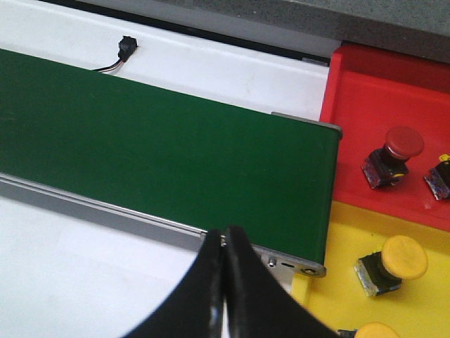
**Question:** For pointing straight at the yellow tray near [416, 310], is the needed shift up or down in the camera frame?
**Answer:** down

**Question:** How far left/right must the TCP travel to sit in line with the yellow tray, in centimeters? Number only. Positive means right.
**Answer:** 19

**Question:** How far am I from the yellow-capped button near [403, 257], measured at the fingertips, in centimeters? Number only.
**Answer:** 24

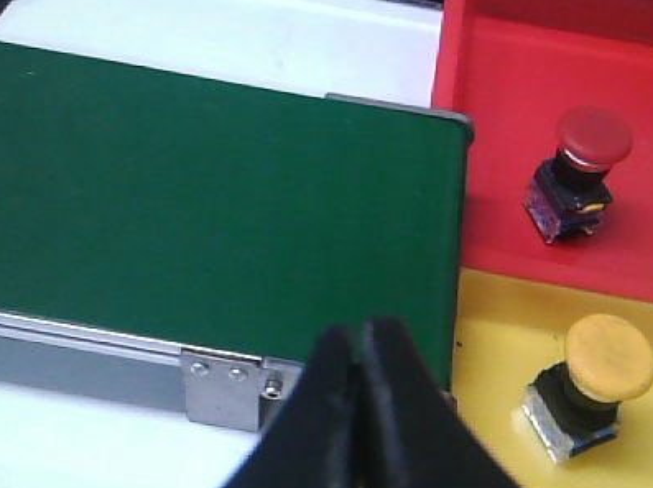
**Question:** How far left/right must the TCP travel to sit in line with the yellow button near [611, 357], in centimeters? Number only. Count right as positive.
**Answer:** 10

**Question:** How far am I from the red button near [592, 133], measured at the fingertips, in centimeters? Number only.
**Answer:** 32

